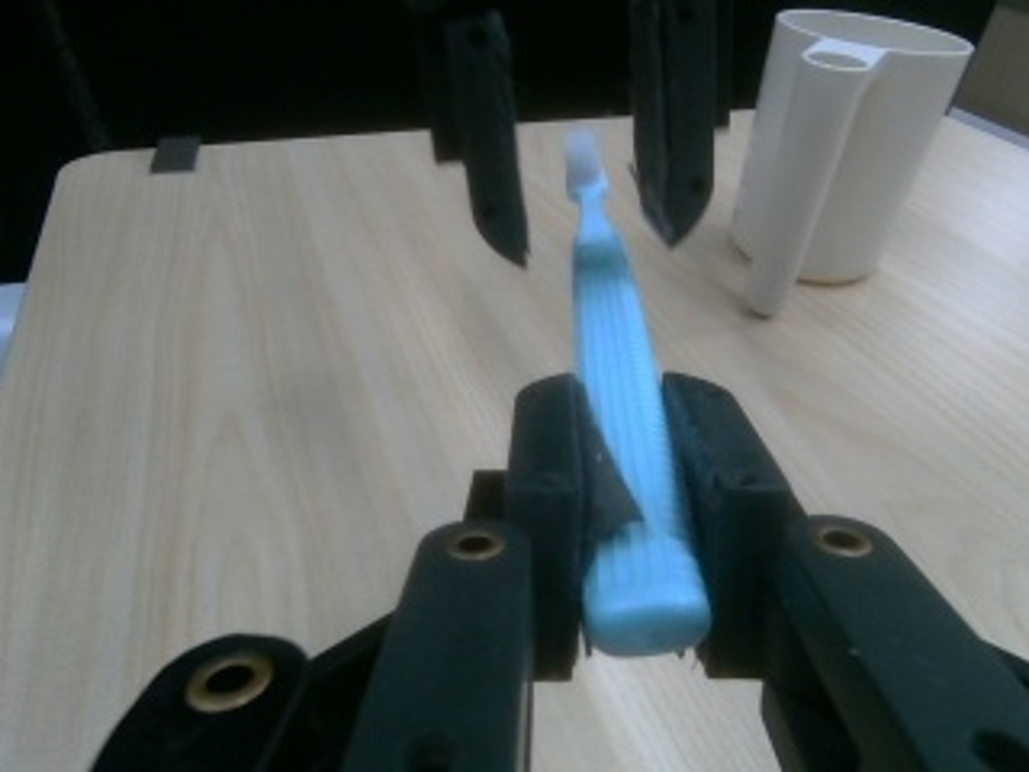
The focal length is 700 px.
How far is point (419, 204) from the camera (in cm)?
33.4
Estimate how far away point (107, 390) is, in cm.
21.9
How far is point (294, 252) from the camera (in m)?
0.291
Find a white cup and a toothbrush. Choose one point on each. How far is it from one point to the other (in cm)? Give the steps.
White cup: pixel (860, 72), depth: about 22.1 cm
Toothbrush: pixel (647, 619), depth: about 7.2 cm
Difference in the image plane: about 15.3 cm
Depth difference = 22.1 - 7.2 = 14.9 cm
Total distance = sqrt(difference in the image plane^2 + depth difference^2) = sqrt(15.3^2 + 14.9^2) = 21.4 cm
